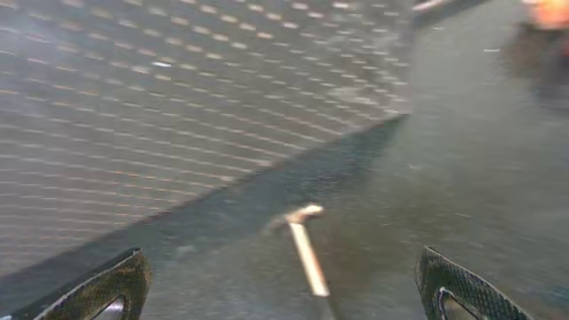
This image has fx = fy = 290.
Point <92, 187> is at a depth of 0.33 m.
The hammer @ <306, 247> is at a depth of 0.33 m.
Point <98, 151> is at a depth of 0.30 m.
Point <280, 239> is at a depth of 0.34 m.
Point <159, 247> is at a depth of 0.36 m.
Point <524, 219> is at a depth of 0.30 m.
